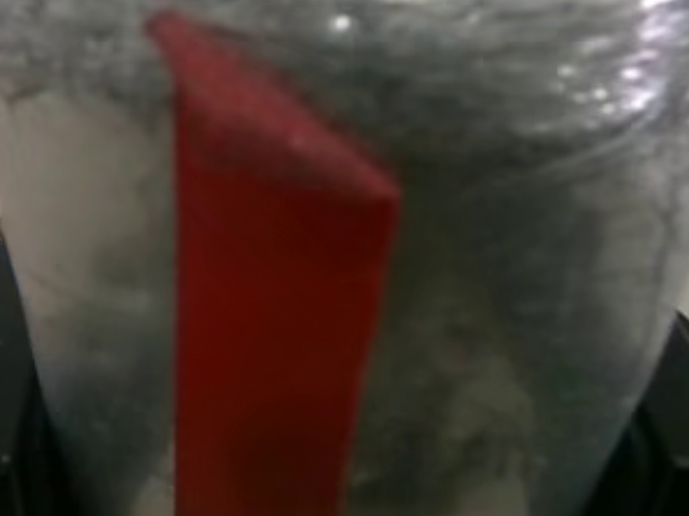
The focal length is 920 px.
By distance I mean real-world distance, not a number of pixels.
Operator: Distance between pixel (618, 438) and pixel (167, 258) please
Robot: In the real scene, pixel (618, 438) and pixel (167, 258) are separated by 3.5 cm, point to point.
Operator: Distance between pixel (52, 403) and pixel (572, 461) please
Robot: In the real scene, pixel (52, 403) and pixel (572, 461) are separated by 3.5 cm, point to point.
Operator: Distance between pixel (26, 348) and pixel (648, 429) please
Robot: In the real scene, pixel (26, 348) and pixel (648, 429) are separated by 4.4 cm, point to point.
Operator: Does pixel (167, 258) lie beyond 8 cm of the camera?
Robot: no
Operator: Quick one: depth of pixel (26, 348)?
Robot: The depth at pixel (26, 348) is 6.6 cm.
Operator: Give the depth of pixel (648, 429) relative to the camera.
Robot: Looking through the camera, pixel (648, 429) is about 6.9 cm away.
